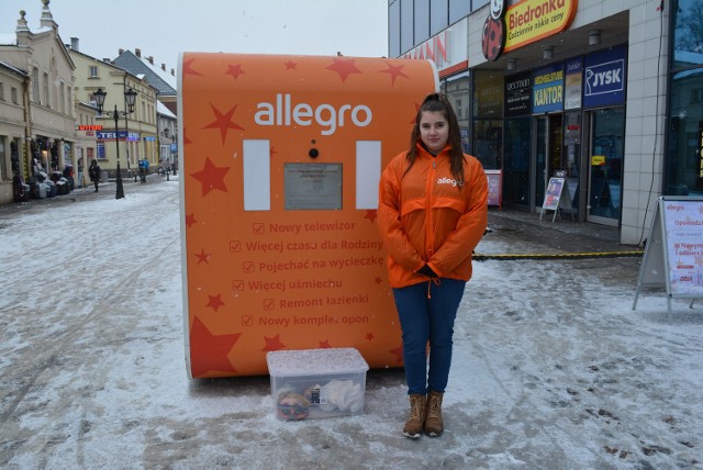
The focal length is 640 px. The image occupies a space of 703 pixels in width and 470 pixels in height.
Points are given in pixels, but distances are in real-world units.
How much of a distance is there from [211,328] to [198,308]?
0.53 ft

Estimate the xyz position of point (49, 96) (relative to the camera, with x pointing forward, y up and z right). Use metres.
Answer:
(32.44, 7.03, -15.25)

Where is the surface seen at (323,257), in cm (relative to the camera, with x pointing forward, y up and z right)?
(425, -15, -19)

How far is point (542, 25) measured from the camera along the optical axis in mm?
12922

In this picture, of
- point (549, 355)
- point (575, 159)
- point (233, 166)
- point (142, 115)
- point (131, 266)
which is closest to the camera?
point (233, 166)

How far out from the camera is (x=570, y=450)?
3.41m

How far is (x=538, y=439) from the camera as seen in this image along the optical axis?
354cm

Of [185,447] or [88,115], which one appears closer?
[185,447]

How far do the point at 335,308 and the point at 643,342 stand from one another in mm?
2716

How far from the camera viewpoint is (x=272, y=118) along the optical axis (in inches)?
161

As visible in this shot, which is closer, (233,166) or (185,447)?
(185,447)

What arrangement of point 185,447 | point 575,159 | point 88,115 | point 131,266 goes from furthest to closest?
point 88,115 > point 575,159 > point 131,266 > point 185,447

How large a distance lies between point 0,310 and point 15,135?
22592 mm

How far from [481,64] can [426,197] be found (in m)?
14.4

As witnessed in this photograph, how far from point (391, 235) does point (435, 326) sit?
58 cm

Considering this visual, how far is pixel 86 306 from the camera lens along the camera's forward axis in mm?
6723

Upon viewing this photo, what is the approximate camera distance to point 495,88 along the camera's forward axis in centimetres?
1816

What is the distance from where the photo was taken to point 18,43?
28.1 metres

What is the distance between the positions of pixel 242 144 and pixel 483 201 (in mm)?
1578

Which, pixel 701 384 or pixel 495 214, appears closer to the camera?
pixel 701 384

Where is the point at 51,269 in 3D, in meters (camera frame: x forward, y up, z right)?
(9.02, -0.49, -4.23)

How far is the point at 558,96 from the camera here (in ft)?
49.8

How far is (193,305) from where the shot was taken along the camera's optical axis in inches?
163
